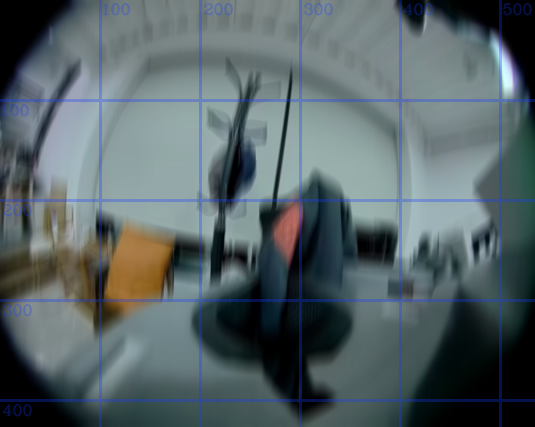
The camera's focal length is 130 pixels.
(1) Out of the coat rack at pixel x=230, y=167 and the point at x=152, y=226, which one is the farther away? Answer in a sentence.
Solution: Between the coat rack at pixel x=230, y=167 and the point at x=152, y=226, the more distant from the lens is the point at x=152, y=226.
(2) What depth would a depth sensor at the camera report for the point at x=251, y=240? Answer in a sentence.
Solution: The camera sees the point at x=251, y=240 at a depth of 910mm.
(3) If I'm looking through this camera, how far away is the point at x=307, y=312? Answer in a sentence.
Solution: The camera depth at the point at x=307, y=312 is 65mm.
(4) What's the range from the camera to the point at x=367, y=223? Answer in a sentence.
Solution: The camera depth at the point at x=367, y=223 is 1143mm.
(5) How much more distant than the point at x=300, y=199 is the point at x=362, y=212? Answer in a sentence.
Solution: The camera's distance to the point at x=362, y=212 is greater than its distance to the point at x=300, y=199 by 1016mm.
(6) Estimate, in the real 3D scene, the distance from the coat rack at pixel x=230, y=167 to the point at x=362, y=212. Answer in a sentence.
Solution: In the real scene, the coat rack at pixel x=230, y=167 and the point at x=362, y=212 are separated by 1319mm, point to point.
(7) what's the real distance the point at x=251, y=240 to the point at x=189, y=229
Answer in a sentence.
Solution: The estimated distance from the point at x=189, y=229 to the point at x=251, y=240 is 464mm.
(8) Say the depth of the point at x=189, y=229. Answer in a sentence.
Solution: Along the camera's viewing axis, the point at x=189, y=229 is 817mm out.
